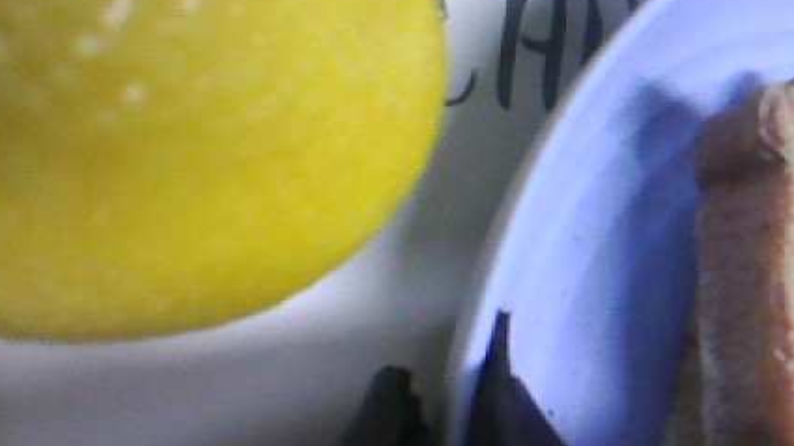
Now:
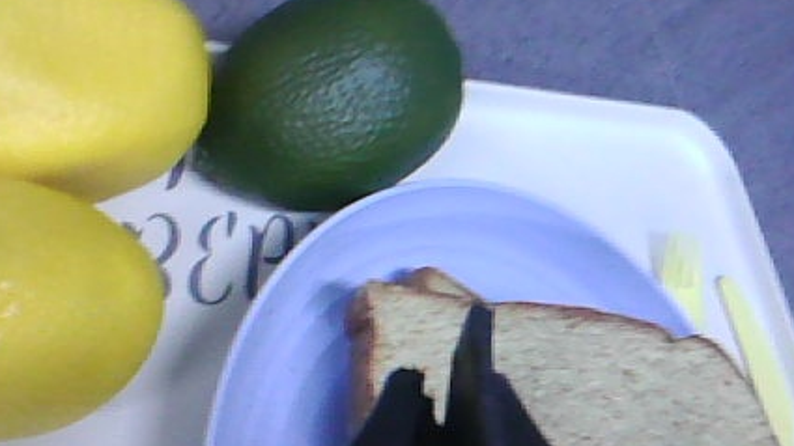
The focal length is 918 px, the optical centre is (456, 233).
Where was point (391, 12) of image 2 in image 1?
out of view
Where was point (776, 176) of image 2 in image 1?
out of view
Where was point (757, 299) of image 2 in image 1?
out of view
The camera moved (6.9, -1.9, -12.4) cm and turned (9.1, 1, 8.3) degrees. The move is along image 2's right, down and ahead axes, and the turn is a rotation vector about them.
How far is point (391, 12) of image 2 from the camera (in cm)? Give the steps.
In image 1: out of view, so can't triangulate
Depth by eye ≈ 27.1 cm
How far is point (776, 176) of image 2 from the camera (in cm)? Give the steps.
In image 1: out of view, so can't triangulate
Depth by eye ≈ 51.7 cm
